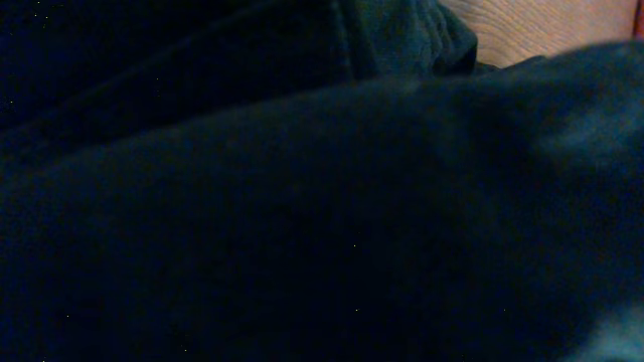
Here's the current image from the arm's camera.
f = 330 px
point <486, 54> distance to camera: 16.3 cm
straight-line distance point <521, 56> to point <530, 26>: 2.0 cm
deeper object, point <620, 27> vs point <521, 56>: Point <620, 27>
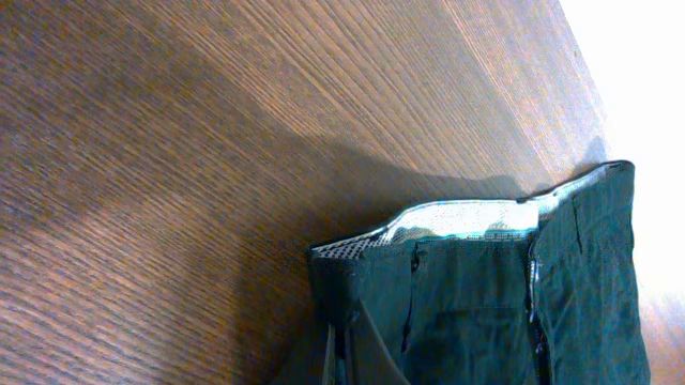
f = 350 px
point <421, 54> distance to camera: 19.6 cm
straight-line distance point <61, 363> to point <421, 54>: 20.3 cm
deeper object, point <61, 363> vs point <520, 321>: Point <520, 321>
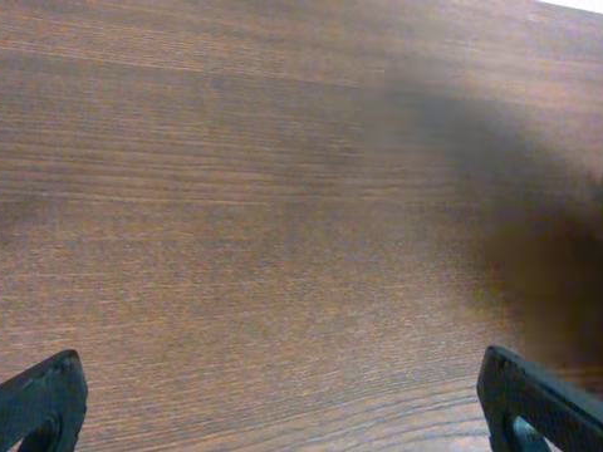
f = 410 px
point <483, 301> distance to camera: 30.3 cm
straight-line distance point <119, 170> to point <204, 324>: 11.0 cm
